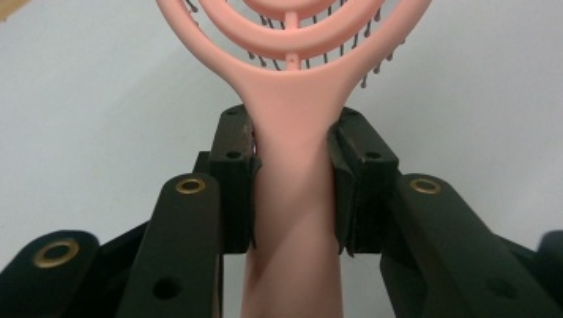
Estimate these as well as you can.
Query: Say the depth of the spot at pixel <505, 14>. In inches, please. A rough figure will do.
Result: 7 inches
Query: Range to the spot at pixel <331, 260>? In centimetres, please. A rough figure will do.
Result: 10 centimetres
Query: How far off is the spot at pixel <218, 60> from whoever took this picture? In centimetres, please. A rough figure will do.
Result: 10 centimetres
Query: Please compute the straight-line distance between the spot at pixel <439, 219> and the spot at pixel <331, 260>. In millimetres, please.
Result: 37 millimetres
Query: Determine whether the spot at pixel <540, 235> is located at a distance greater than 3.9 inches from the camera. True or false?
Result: true
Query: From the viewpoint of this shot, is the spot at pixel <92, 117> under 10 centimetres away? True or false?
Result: false
